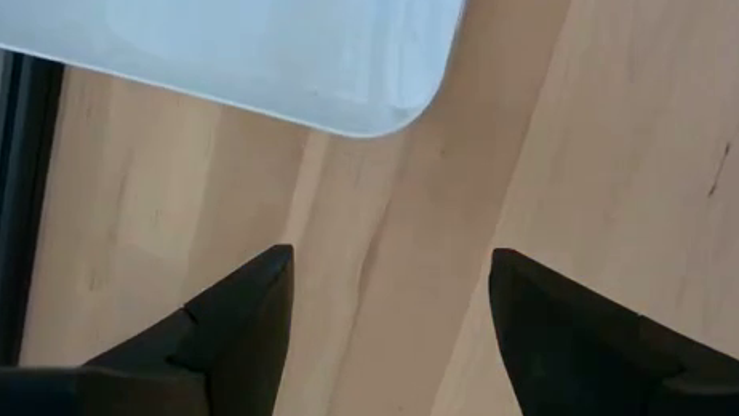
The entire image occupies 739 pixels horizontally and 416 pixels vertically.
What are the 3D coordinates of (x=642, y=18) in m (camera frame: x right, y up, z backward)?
(0.108, 0.075, -0.206)

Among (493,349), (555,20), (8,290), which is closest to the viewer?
(555,20)

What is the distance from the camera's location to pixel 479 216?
0.233 meters

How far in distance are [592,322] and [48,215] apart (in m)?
0.303

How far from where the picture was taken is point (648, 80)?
0.685ft

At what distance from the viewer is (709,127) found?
20.7 centimetres

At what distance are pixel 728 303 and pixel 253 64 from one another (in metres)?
0.228

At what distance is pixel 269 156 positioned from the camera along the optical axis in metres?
0.251

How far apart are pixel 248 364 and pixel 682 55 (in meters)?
0.208

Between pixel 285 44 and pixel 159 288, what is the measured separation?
147mm

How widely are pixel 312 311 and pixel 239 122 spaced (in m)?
0.100

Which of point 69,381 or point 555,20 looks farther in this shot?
point 555,20

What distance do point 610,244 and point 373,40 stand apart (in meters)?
0.134

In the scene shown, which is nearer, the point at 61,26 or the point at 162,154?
the point at 61,26

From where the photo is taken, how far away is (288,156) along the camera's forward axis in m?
0.248

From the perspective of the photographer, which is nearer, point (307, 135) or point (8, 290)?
point (307, 135)

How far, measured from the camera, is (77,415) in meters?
0.036

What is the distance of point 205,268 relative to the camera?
10.59 inches

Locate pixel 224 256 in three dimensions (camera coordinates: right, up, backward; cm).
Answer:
(-7.5, -2.5, -26.5)

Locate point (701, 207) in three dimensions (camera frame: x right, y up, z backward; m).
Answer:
(0.133, 0.001, -0.212)

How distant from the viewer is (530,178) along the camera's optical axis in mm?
225

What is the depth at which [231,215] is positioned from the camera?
0.261 metres

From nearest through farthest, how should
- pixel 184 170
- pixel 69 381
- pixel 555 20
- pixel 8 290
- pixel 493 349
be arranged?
pixel 69 381 → pixel 555 20 → pixel 493 349 → pixel 184 170 → pixel 8 290
